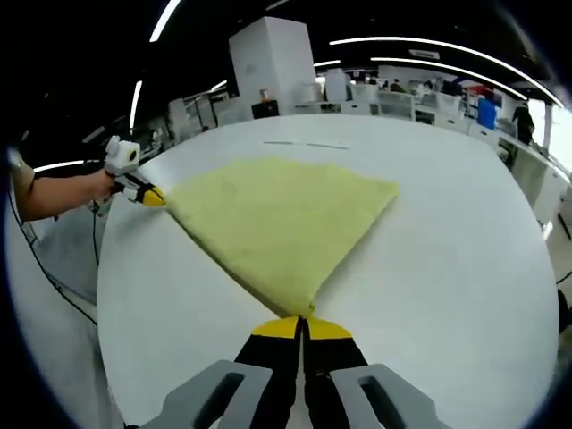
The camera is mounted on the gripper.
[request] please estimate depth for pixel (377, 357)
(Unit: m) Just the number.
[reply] 0.090
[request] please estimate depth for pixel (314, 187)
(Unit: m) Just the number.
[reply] 0.246
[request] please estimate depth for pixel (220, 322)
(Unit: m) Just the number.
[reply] 0.128
